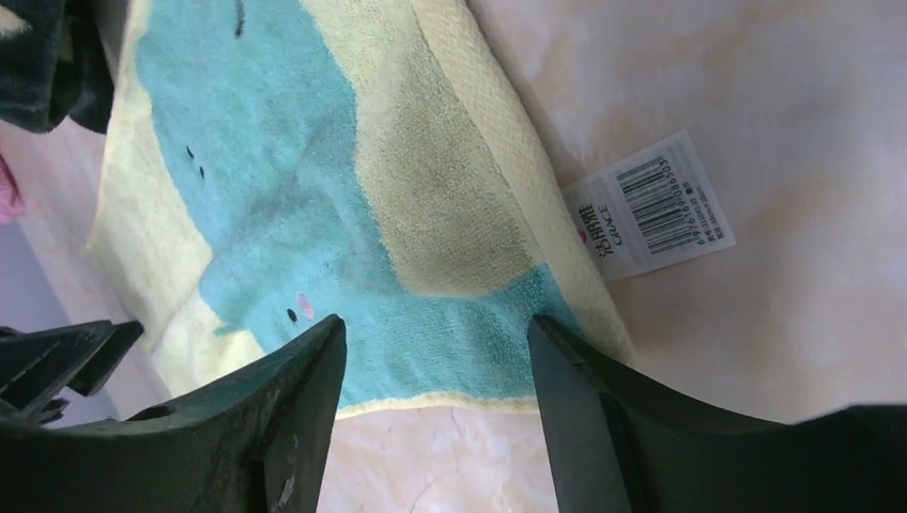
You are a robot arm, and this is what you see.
| fingertip distance (the towel at <328, 184>) | 0.07 m. |
| hand lateral shift for the barcode label at <650, 221> | Right 0.06 m. |
